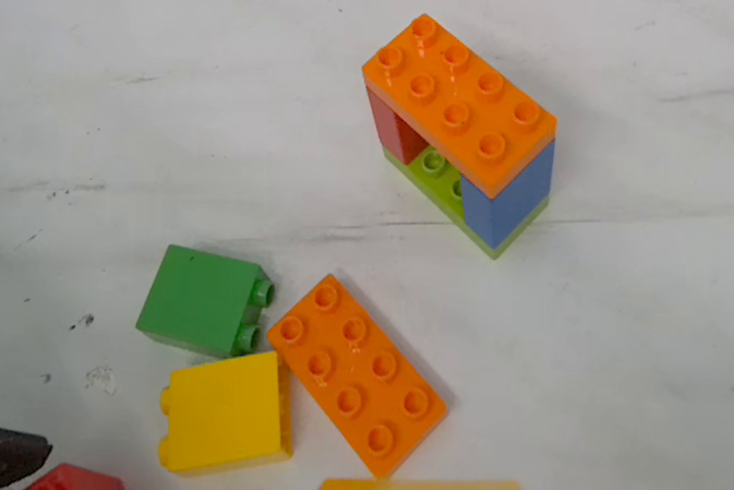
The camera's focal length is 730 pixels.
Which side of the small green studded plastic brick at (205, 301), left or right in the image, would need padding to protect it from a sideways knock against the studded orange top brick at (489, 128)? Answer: right
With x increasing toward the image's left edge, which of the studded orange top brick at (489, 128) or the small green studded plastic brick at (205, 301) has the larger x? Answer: the small green studded plastic brick
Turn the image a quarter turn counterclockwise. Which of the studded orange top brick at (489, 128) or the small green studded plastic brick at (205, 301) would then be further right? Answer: the small green studded plastic brick
